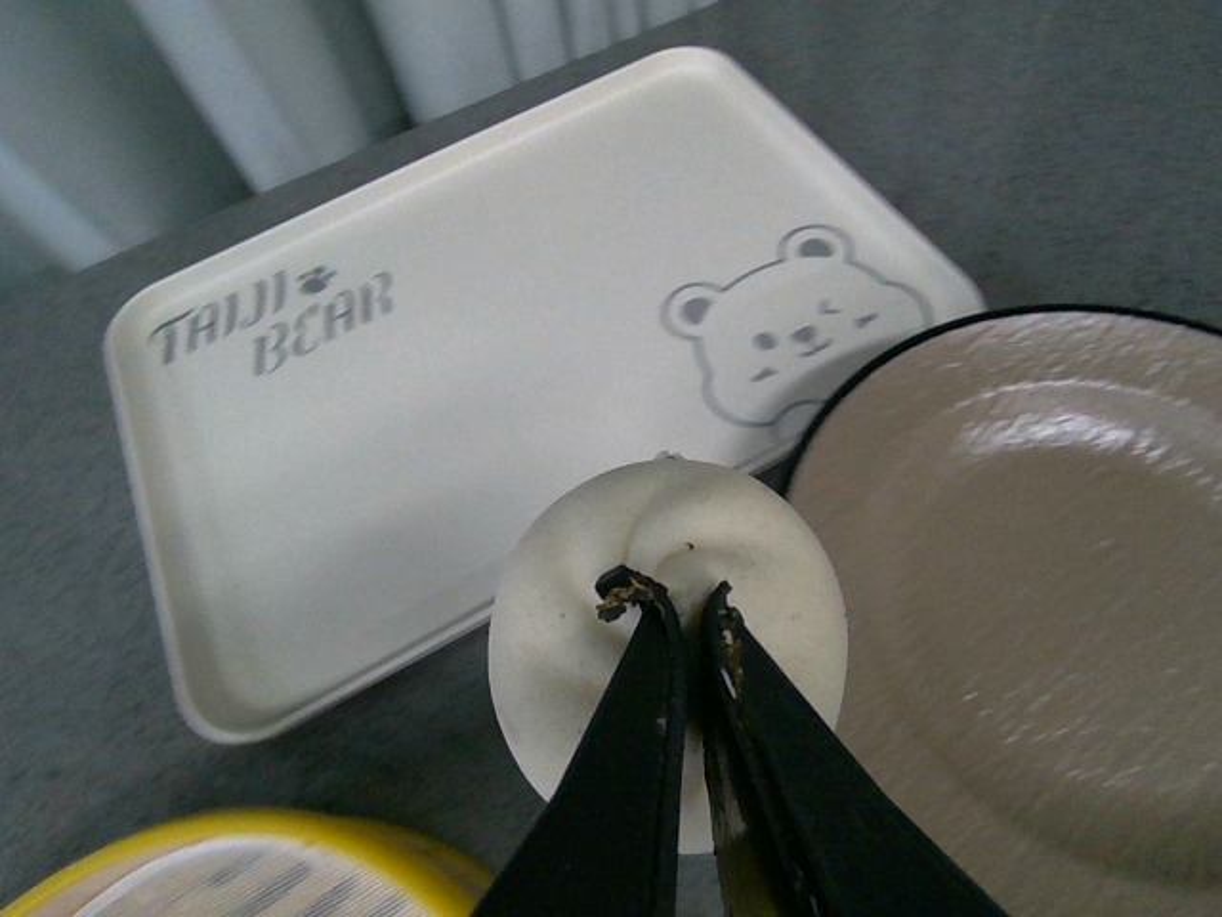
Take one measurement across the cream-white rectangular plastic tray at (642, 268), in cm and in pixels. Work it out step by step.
Physical size ≈ 37.9 cm
Edges: (145, 546), (847, 170)
Size in pixels = √((847 − 145)² + (546 − 170)²) = 796 px
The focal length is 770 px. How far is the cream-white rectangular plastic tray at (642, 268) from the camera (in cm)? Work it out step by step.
Depth = focal length × physical size / size in pixels = 770 × 37.9 / 796 = 36.7 cm
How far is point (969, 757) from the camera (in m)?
0.24
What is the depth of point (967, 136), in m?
0.41
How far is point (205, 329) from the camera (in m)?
0.41
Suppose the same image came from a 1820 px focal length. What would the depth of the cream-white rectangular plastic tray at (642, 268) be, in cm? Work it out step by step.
Depth = focal length × physical size / size in pixels = 1820 × 37.9 / 796 = 86.7 cm
